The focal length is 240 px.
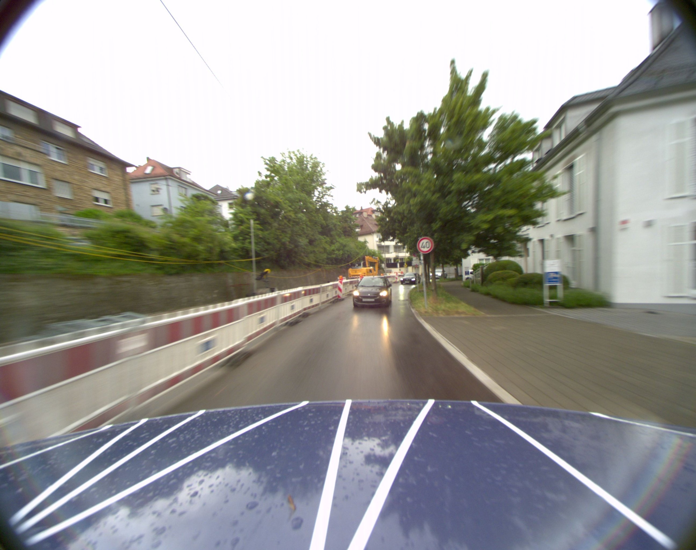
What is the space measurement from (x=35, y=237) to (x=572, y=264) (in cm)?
2069

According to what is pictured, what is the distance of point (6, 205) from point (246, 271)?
1416 centimetres

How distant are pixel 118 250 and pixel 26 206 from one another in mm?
15367

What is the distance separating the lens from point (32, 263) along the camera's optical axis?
25.9 ft

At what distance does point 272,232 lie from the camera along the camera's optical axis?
792 inches

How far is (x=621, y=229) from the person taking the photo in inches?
305

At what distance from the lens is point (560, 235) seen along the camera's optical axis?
11669 mm

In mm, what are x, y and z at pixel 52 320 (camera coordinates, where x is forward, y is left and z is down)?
(7991, 9699, 1392)

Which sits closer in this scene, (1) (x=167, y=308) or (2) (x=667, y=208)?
(2) (x=667, y=208)

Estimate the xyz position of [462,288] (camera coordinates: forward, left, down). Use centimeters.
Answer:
(1933, -895, 87)

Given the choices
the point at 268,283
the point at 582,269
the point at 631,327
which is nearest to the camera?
the point at 631,327

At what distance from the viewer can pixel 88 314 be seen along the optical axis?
8975 millimetres

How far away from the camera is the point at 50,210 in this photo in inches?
746

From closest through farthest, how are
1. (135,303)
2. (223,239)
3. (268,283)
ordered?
(135,303)
(223,239)
(268,283)

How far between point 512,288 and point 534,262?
15.0 feet

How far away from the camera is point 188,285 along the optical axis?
13696mm

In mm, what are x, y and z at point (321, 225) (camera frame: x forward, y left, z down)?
(37388, 4212, -8003)

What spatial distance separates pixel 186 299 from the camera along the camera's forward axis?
13.3m

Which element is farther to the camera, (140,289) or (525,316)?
(140,289)

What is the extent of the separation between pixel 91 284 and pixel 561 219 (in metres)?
20.0

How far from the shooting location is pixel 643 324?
647 cm

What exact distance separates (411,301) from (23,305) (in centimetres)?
1401

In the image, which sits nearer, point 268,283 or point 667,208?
point 667,208
